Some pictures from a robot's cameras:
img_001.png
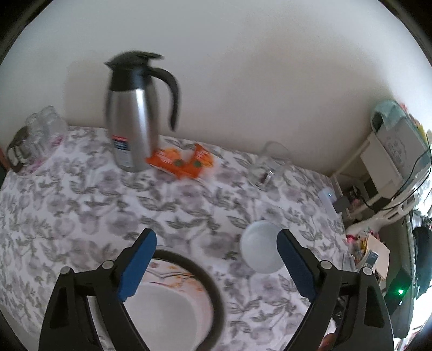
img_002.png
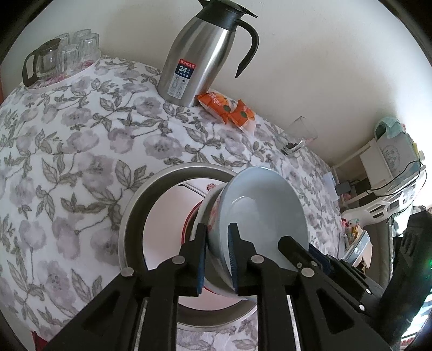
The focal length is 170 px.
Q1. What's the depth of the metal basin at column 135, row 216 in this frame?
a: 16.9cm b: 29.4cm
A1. a

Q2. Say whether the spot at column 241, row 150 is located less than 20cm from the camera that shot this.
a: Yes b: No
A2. b

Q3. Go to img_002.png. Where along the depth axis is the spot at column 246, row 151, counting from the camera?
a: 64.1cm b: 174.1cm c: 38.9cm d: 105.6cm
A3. c

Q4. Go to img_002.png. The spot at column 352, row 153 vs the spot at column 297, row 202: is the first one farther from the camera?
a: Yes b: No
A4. a

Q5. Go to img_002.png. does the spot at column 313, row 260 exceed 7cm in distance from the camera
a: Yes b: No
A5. a

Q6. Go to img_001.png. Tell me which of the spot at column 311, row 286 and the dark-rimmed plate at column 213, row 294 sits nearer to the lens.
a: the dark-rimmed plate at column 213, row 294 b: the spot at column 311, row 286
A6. b

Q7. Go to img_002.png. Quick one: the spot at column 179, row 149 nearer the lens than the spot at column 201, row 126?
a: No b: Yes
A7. b

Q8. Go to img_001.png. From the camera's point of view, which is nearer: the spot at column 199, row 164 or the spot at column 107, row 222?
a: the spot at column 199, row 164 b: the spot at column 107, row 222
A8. b

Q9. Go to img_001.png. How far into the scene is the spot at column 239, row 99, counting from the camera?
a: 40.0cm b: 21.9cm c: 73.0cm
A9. a

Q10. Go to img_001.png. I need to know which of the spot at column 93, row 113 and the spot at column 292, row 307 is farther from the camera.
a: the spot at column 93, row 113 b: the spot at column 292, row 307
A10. a

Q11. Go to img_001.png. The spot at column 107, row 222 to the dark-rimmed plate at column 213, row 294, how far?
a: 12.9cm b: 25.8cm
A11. b

